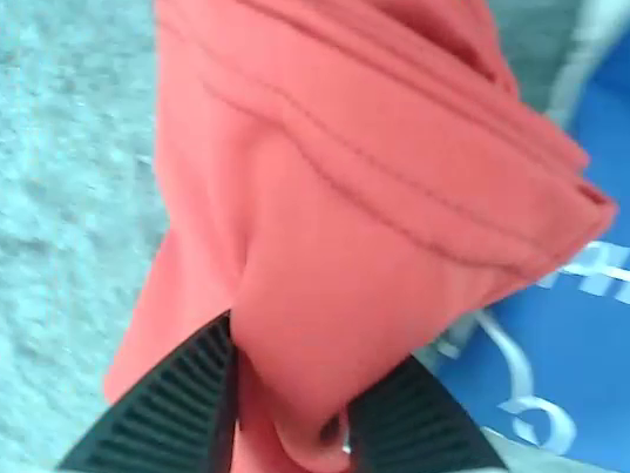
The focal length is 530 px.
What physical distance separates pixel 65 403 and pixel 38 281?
6.2cm

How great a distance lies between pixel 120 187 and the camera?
0.680 feet

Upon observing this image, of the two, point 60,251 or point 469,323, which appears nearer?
point 469,323

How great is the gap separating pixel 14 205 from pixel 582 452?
23.9cm

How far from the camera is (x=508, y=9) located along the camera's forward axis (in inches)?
6.95

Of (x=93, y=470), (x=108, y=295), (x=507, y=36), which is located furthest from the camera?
(x=108, y=295)

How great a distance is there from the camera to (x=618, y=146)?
0.510 ft

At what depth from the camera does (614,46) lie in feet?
0.53

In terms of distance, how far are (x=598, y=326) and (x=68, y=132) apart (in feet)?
0.66

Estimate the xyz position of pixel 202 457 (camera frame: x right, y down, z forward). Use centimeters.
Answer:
(-1.8, 3.5, 8.6)

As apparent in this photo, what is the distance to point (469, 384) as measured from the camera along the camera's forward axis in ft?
0.65

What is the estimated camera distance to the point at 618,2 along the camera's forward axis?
0.16 m

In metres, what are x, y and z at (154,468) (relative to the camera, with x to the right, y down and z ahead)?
(-0.025, 0.036, 0.082)

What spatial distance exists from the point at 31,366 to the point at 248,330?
6.64 inches

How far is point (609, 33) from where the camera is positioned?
164mm

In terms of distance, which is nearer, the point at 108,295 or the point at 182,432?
the point at 182,432

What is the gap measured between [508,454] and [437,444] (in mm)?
188

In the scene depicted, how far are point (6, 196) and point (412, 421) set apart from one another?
7.36 inches

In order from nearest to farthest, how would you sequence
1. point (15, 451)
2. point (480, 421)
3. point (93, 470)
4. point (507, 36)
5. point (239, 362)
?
point (93, 470)
point (239, 362)
point (507, 36)
point (480, 421)
point (15, 451)

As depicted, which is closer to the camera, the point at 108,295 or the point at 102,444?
the point at 102,444

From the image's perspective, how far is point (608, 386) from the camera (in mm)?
187

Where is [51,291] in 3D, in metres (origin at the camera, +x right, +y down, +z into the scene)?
(-0.110, 0.023, 0.226)

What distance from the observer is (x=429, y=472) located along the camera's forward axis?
8.3 centimetres
